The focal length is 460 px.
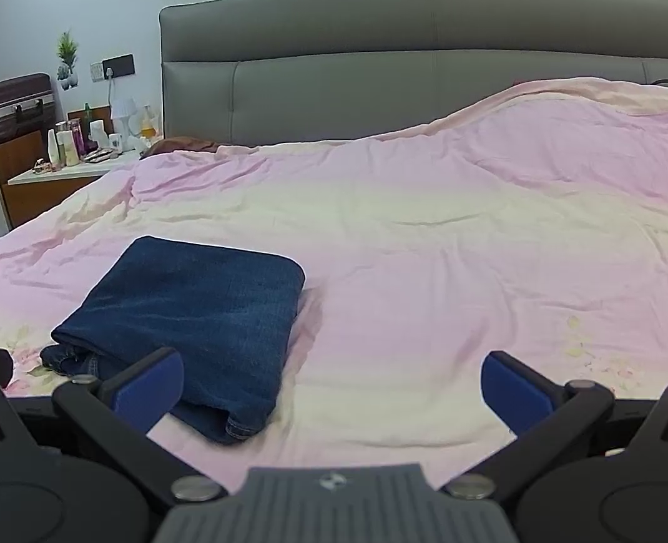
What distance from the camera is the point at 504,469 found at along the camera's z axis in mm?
63

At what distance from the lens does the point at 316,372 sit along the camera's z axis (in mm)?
455

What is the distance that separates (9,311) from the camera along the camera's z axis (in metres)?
0.572

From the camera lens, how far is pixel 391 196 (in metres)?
0.804

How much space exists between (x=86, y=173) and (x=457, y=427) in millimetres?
1501

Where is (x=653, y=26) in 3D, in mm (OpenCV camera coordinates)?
(1005, -746, 1040)

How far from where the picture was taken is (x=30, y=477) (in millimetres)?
52

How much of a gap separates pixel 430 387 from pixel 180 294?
0.314 m

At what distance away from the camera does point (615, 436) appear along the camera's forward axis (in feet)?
0.262

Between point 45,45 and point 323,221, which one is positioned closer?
point 323,221

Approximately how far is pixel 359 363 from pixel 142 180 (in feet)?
2.743

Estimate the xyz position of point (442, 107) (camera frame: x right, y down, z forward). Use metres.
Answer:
(0.304, -0.457, 1.216)

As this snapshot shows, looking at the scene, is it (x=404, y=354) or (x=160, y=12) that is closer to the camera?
(x=404, y=354)

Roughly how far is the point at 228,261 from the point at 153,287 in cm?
10.5

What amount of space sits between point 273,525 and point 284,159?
1.054m

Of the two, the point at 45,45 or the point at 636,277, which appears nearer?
the point at 636,277

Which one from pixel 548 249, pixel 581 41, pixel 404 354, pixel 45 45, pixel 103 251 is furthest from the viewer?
pixel 45 45

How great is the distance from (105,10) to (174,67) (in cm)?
52.0

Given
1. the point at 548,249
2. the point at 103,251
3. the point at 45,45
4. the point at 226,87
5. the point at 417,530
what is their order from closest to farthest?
the point at 417,530 < the point at 548,249 < the point at 103,251 < the point at 226,87 < the point at 45,45

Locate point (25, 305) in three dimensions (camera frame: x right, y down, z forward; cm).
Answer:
(-46.2, 5.8, 58.5)

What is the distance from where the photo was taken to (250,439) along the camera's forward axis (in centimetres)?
39.0

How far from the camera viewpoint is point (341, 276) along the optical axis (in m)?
0.611

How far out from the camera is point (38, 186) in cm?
150.5
